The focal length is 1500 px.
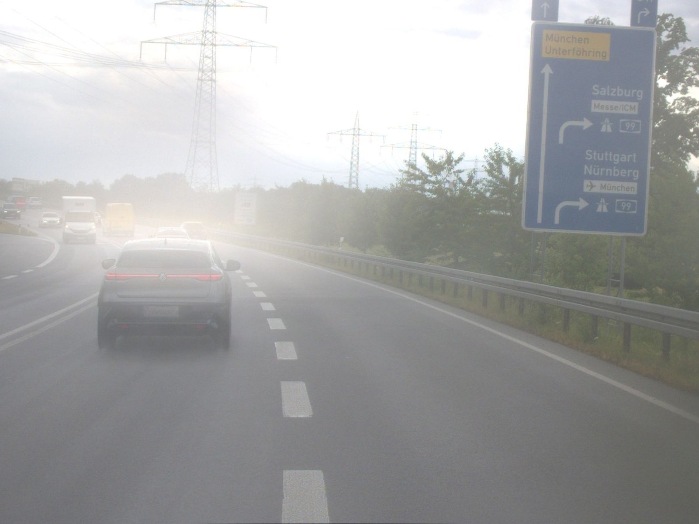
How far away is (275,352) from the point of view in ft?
64.5

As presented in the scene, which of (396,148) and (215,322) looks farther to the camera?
(396,148)

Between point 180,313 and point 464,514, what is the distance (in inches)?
417

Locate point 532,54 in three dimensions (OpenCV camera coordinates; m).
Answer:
(4.03, -4.55, 33.11)

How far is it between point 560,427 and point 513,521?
3.97 metres

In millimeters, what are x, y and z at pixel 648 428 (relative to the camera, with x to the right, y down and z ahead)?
(2425, 1340, 12185)

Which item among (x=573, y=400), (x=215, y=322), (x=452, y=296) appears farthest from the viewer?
(x=452, y=296)

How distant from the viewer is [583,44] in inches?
1301

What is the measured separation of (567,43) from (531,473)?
24301mm

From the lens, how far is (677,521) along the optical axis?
8.28 m

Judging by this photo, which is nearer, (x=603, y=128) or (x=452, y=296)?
(x=603, y=128)

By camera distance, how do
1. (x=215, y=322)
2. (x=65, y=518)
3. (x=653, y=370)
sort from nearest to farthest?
(x=65, y=518), (x=653, y=370), (x=215, y=322)

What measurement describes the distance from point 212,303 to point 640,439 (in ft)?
26.4

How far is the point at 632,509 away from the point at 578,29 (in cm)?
2555

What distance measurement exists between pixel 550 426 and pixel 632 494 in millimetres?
3172

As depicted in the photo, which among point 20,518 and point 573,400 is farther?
point 573,400

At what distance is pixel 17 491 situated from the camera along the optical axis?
9.06 m

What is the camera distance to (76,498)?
8.76 meters

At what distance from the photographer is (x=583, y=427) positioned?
40.5ft

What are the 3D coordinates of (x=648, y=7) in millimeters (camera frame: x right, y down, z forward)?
(6619, -5586, 33202)

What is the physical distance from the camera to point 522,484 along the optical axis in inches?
375

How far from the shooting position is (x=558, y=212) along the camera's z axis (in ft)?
109

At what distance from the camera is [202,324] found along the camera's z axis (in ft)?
61.3
